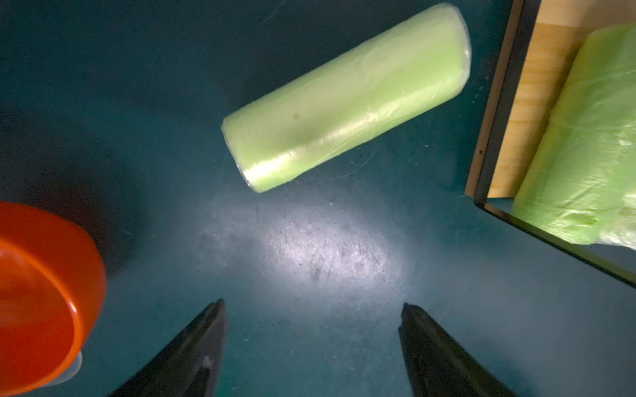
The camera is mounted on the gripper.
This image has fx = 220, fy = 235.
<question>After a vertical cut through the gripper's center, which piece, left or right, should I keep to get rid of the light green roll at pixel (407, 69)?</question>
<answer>left</answer>
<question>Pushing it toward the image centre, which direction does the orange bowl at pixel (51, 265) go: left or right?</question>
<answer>right</answer>
